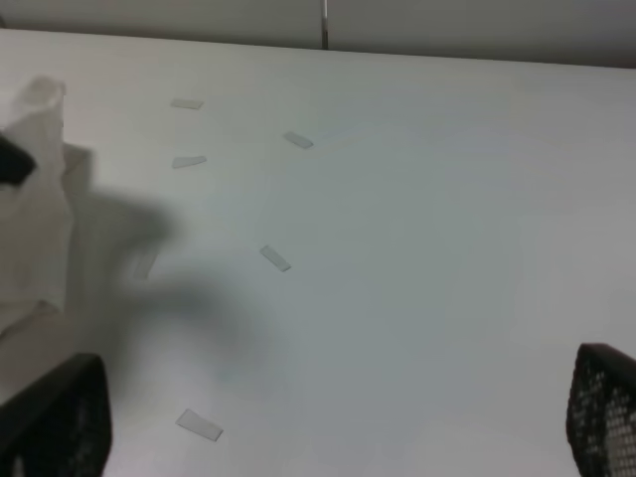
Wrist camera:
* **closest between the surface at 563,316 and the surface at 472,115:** The surface at 563,316.
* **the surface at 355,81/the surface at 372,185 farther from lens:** The surface at 355,81.
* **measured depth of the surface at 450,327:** 40 cm.
